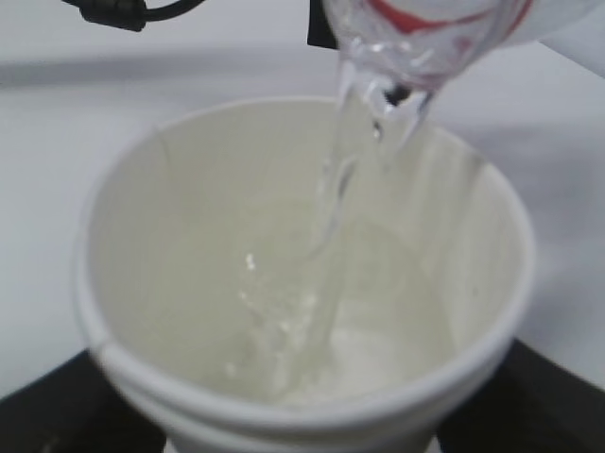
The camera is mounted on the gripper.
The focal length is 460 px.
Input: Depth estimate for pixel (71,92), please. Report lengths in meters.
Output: 0.40 meters
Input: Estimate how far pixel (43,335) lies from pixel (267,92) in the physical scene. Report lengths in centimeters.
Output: 28 centimeters
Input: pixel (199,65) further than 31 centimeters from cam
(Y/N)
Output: Y
